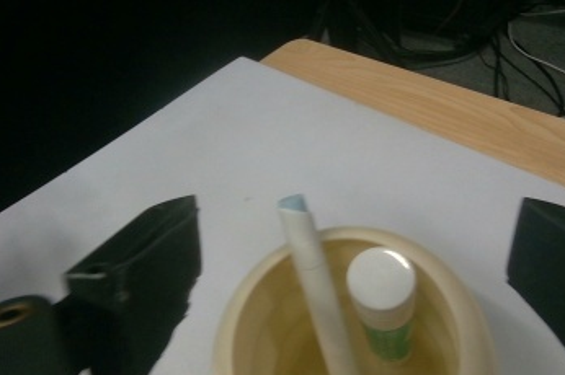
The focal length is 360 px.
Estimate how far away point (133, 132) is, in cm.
40.3
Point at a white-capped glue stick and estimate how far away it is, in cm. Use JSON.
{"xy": [384, 307], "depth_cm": 12.5}
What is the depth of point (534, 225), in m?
0.084
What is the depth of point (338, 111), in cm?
35.7
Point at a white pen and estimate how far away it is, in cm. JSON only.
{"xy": [315, 276], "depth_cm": 13.8}
